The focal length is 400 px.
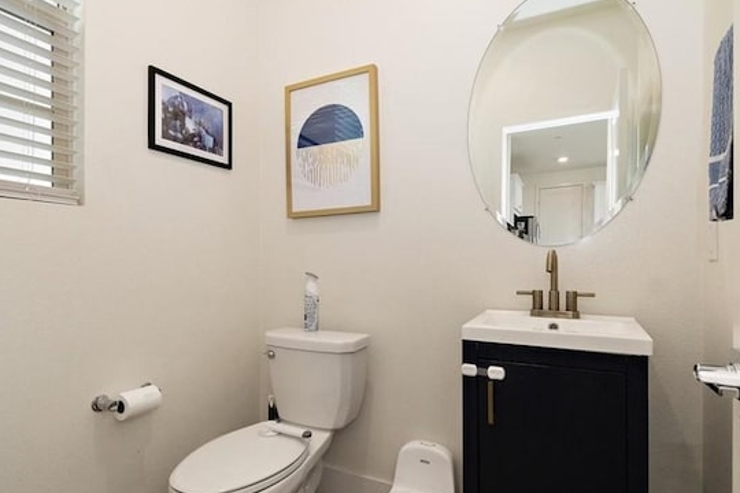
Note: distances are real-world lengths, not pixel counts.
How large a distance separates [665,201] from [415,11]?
120cm

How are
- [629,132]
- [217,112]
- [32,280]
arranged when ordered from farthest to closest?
[217,112], [629,132], [32,280]

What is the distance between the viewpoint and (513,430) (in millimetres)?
1089

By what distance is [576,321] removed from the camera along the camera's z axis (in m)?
1.29

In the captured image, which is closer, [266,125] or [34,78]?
[34,78]

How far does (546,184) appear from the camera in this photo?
4.90 ft

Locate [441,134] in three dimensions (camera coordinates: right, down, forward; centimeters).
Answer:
(29, -45, 163)

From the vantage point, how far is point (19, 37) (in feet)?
3.90

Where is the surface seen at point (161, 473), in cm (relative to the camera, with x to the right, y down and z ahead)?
(-81, 88, 151)

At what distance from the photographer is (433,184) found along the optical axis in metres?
1.63

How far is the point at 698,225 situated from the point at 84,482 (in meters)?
2.14

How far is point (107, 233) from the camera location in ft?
4.48

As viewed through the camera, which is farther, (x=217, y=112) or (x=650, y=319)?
(x=217, y=112)

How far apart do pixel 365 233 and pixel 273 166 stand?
0.64 meters

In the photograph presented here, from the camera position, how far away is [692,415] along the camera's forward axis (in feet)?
4.13

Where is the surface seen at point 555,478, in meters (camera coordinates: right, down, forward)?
(0.49, 0.62, 1.04)

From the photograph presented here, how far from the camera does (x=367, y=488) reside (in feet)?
5.59

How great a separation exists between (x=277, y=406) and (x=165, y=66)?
146 cm

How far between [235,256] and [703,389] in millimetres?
1856

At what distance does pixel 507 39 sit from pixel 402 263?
0.96 meters

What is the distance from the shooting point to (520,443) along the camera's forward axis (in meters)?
1.08

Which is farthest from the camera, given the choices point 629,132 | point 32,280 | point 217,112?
point 217,112
